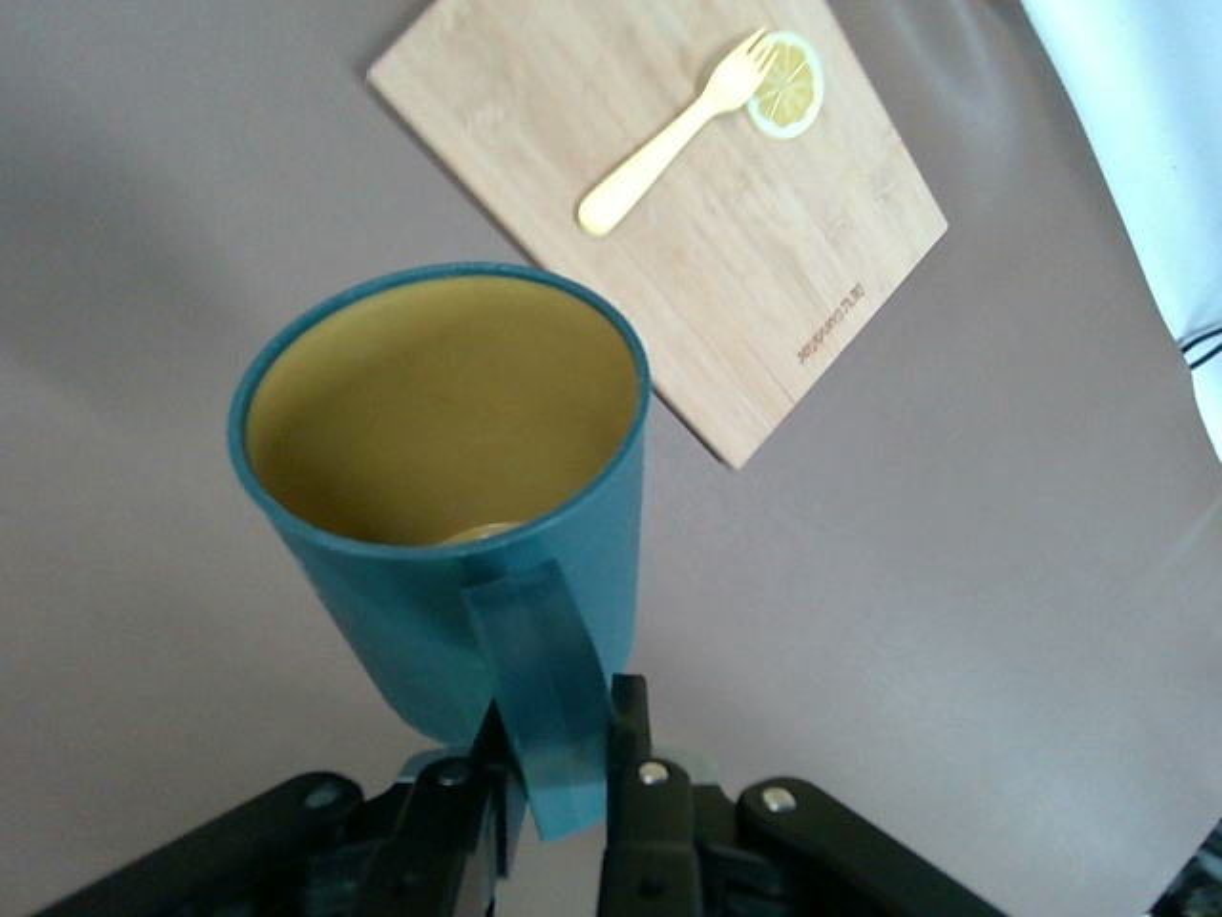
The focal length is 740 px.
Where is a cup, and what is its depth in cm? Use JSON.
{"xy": [440, 430], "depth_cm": 18.5}
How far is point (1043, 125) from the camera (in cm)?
56.0
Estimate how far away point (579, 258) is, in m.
0.430
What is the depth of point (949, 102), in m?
0.513
